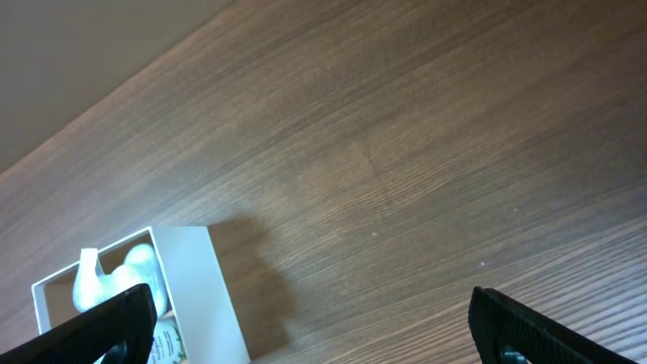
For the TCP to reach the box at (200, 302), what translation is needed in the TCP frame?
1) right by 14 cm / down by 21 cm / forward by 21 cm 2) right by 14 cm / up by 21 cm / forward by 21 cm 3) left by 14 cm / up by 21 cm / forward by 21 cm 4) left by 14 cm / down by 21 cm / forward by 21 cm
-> 4)
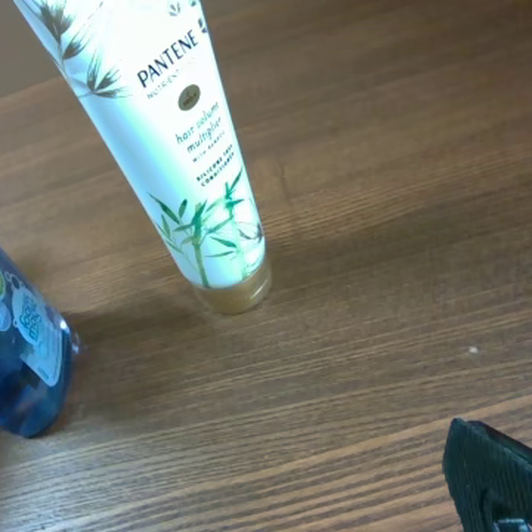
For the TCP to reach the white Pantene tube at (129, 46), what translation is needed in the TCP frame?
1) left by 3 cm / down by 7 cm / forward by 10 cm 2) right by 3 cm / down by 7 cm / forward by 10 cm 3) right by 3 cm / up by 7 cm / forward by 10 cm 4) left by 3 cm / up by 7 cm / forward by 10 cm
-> 4)
